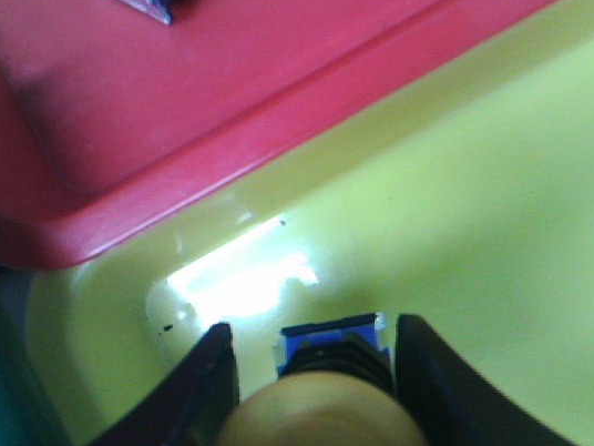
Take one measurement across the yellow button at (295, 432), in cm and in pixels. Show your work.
Physical size ≈ 3.1 cm
Edges: (221, 432), (420, 432)
Apparent size = 420 - 221 = 199 px
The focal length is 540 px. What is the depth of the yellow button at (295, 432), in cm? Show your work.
Depth = focal length × physical size / apparent size = 540 × 3.1 / 199 = 8.4 cm
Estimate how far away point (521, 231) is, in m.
0.177
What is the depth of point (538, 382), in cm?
17.4
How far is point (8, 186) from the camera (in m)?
0.163
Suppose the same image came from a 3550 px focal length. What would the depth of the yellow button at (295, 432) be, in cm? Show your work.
Depth = focal length × physical size / apparent size = 3550 × 3.1 / 199 = 55.3 cm
